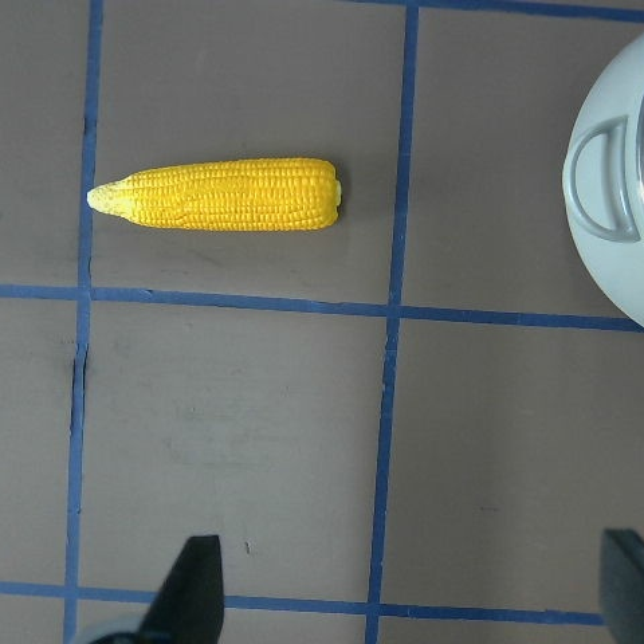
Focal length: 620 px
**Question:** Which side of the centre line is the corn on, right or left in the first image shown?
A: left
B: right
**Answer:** A

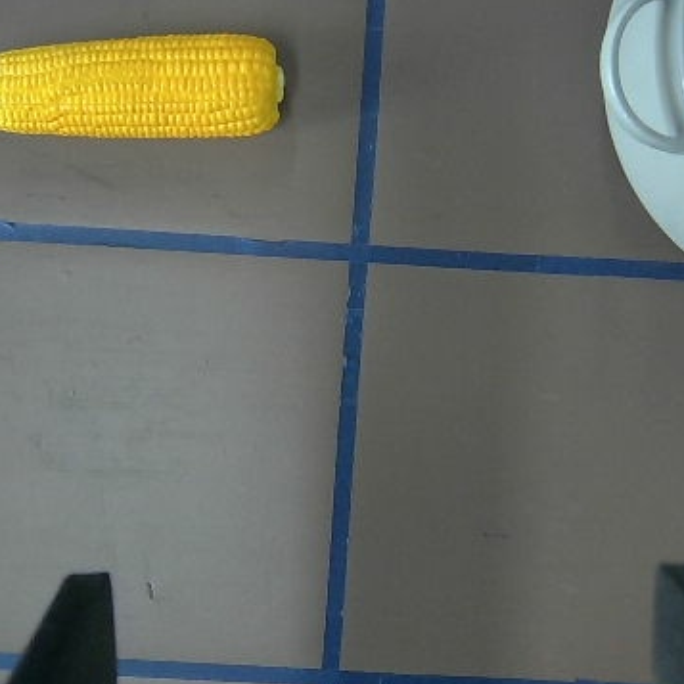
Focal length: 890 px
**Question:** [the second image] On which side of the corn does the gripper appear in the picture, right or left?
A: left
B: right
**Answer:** B

